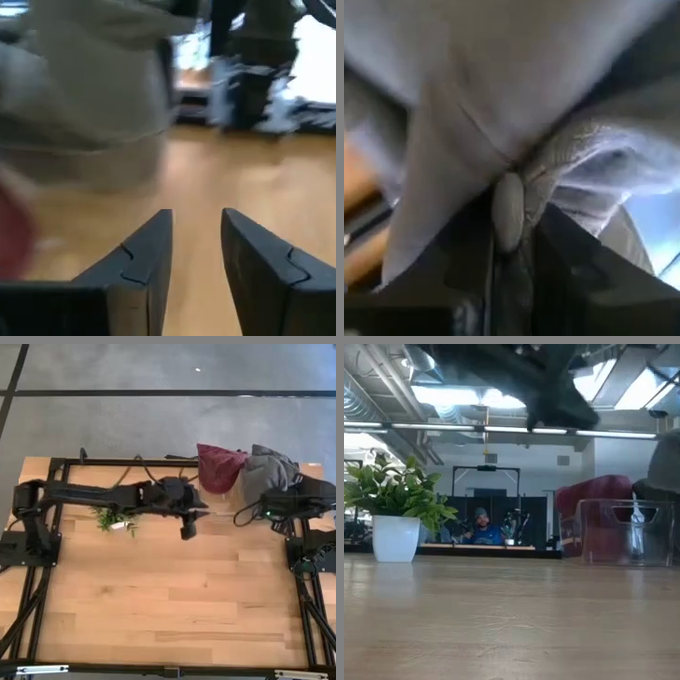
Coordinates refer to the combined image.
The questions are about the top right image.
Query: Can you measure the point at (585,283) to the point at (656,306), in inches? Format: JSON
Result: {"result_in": 0.7}
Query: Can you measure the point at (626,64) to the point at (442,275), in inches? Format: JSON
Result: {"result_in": 2.9}
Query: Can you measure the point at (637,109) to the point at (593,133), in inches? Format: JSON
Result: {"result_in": 0.5}
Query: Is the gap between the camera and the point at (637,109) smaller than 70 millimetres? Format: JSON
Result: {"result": false}
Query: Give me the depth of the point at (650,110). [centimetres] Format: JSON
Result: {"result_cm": 10.3}
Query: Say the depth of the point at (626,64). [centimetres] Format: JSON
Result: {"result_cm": 10.8}
